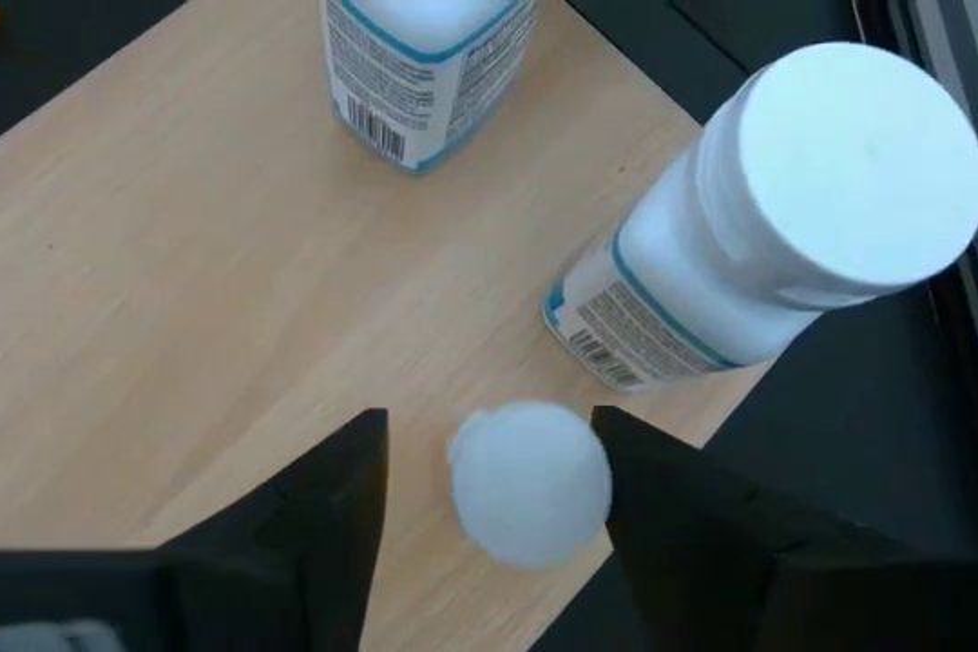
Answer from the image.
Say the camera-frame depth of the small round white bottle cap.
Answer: 9 centimetres
